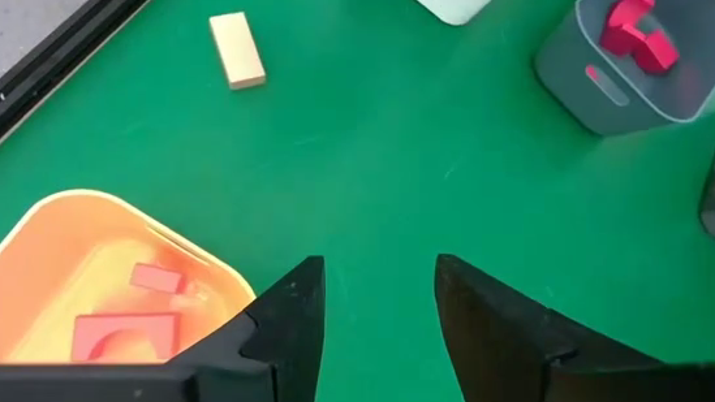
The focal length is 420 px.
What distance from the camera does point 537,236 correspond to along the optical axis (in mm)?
400

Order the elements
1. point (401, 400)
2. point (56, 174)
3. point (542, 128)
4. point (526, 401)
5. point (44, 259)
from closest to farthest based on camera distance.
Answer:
point (526, 401)
point (44, 259)
point (56, 174)
point (401, 400)
point (542, 128)

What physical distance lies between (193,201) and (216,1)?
17.6 centimetres

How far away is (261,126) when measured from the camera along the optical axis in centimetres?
34.7

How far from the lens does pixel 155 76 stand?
13.02 inches

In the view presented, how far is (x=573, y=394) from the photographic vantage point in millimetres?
53

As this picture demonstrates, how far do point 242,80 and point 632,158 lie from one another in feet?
1.309

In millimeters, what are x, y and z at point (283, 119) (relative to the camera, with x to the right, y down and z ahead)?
(-63, -69, 354)

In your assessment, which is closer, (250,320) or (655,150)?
(250,320)

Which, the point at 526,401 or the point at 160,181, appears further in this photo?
the point at 160,181

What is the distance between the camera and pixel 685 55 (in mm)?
465

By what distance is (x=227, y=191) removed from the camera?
1.080 ft

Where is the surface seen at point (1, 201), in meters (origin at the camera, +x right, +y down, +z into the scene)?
(-0.251, 0.000, 0.283)

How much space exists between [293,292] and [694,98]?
463 millimetres

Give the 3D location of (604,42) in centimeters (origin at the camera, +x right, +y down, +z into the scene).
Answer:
(26.6, -17.1, 46.3)

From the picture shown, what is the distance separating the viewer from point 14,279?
23.2 cm

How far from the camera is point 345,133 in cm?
36.7

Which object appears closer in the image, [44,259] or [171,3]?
[44,259]

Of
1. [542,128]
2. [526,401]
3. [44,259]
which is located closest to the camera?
[526,401]

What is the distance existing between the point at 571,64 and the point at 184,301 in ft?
1.272

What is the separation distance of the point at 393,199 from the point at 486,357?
0.293 m

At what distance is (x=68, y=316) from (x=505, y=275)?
347 millimetres

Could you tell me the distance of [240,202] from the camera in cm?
33.0
